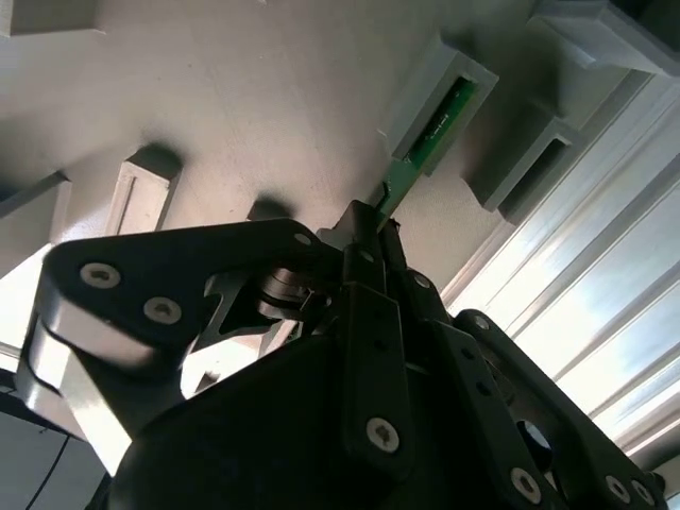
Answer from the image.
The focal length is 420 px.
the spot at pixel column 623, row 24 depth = 10 centimeters
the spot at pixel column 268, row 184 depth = 16 centimeters
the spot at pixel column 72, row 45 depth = 14 centimeters
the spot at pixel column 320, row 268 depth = 12 centimeters
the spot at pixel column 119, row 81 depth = 14 centimeters
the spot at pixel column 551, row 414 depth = 10 centimeters
